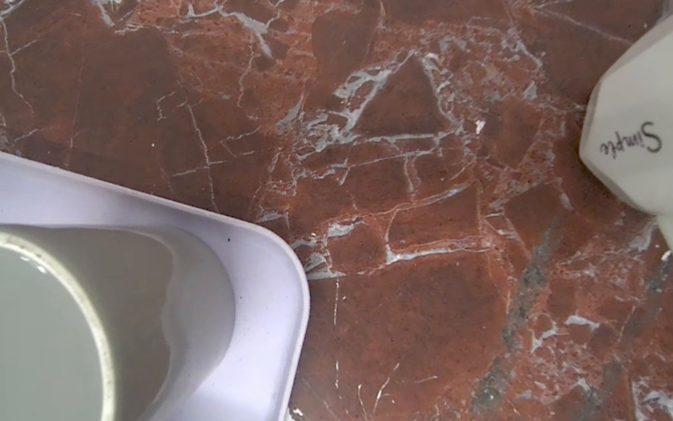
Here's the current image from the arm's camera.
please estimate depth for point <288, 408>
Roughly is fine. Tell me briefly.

213 millimetres.

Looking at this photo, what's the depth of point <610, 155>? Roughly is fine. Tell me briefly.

Close to 188 millimetres.

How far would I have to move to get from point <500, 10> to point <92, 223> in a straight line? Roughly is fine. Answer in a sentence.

They're about 231 millimetres apart.

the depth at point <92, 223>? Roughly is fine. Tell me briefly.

Maybe 213 millimetres.

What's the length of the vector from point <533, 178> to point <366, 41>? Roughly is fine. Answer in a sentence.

That's roughly 104 millimetres.

